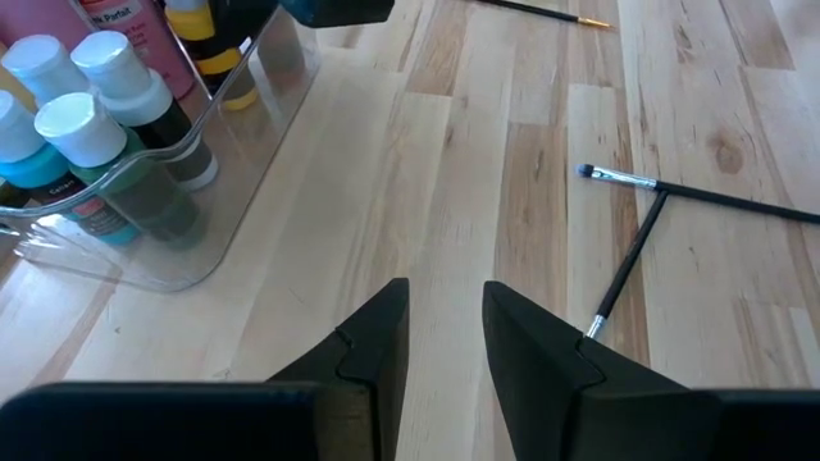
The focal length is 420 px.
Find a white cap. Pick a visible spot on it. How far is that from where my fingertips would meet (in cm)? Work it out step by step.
Where the fingertips would meet: at (451, 306), depth ≈ 11.0 cm
White cap: at (74, 123), depth ≈ 17.7 cm
Forward = object depth - fingertip depth = 17.7 - 11.0 = 6.7 cm
Right of the fingertips ≈ -15.6 cm
Down from the fingertips ≈ -6.7 cm
Straight-line distance = √(forward² + right² + down²) = √(6.7² + (-15.6)² + (-6.7)²) = 18.3 cm
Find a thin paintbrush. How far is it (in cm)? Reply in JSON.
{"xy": [593, 172], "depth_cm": 27.9}
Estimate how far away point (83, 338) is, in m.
0.233
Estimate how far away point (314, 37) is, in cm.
35.3
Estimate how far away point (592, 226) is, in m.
0.261
